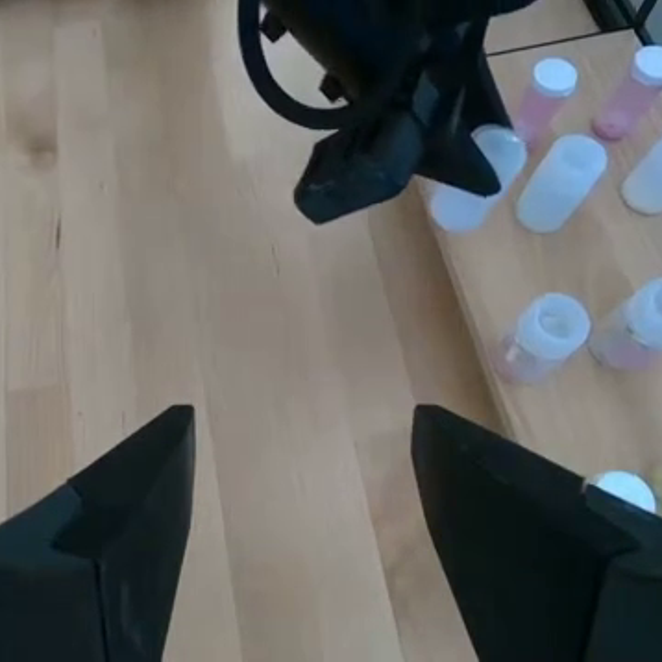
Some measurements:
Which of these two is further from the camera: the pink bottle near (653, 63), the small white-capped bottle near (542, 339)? The pink bottle.
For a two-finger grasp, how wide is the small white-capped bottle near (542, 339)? 3.1cm.
